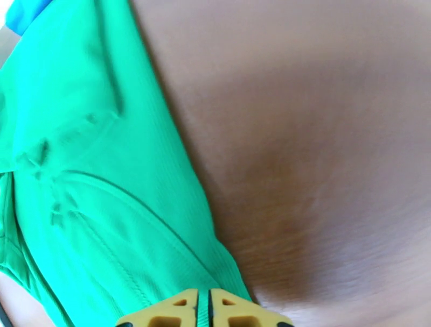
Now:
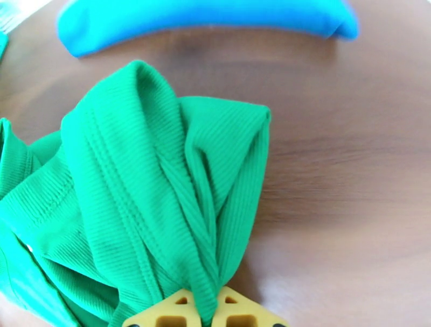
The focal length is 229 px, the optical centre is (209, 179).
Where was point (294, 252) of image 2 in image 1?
[188, 95]
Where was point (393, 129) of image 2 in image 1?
out of view
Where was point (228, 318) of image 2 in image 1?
on the gripper
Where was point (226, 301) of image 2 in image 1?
on the gripper
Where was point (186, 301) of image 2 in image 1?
on the gripper
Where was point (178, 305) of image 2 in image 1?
on the gripper
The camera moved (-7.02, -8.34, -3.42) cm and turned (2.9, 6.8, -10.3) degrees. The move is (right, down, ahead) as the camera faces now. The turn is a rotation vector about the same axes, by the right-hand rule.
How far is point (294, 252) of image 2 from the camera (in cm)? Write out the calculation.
In image 1: (188, 95)
Lens distortion: too large to triangulate
Depth by eye ≈ 13.4 cm
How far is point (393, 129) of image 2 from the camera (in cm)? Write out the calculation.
In image 1: out of view, so can't triangulate
Depth by eye ≈ 12.0 cm
